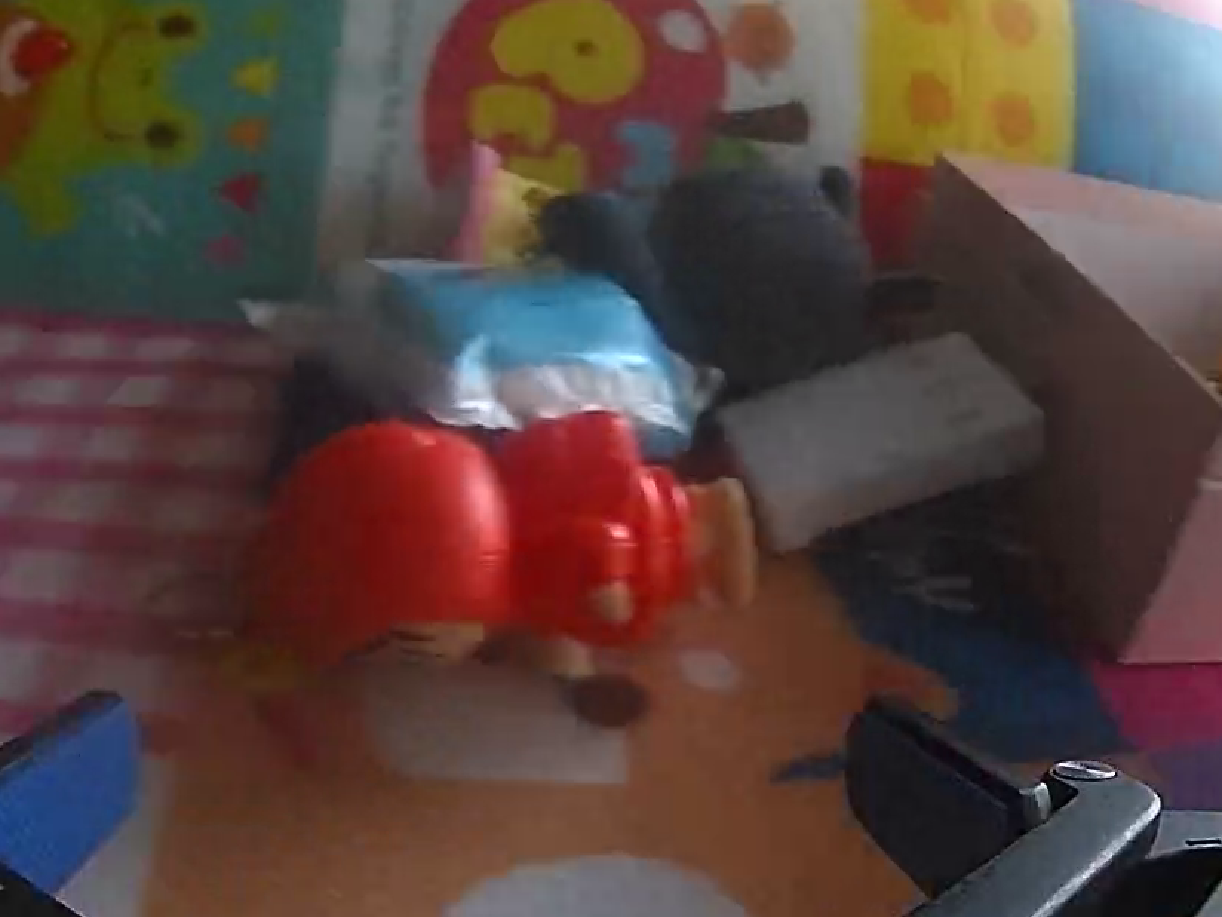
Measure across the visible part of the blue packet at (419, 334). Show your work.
Actual size ≈ 12.5 cm
Endpoints: (247, 314), (694, 368)
Size in the image = √((694 - 247)² + (368 - 314)²) = 450 px
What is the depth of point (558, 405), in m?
0.235
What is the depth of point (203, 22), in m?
0.385
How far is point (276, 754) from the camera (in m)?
0.200
